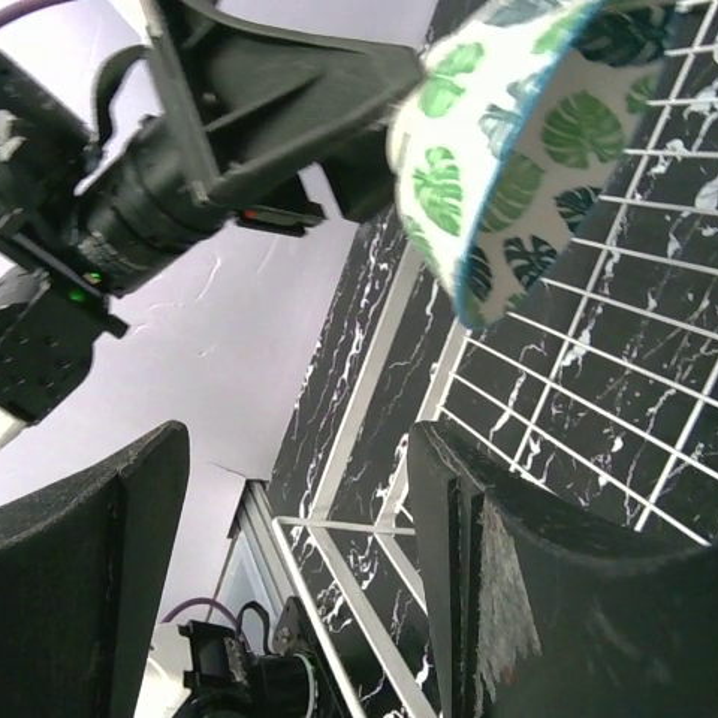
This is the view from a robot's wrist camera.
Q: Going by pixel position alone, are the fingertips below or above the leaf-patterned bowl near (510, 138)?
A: below
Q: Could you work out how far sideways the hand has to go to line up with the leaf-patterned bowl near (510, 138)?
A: right 54 mm
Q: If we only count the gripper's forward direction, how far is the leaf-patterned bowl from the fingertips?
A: 53 mm
